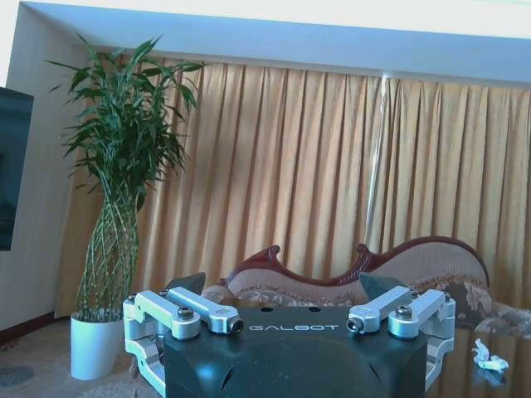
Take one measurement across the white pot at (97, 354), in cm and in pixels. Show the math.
True span ≈ 34.0 cm
Edges: (97, 322), (97, 378)
Apparent span = 378 − 322 = 56 px
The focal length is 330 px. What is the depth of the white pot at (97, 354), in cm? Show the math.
Depth = focal length × true span / apparent span = 330 × 34.0 / 56 = 200.4 cm
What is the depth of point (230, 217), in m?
2.70
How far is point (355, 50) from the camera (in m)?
2.22
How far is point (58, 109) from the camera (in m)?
2.50
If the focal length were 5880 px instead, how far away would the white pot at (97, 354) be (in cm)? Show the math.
Depth = focal length × true span / apparent span = 5880 × 34.0 / 56 = 3570.0 cm
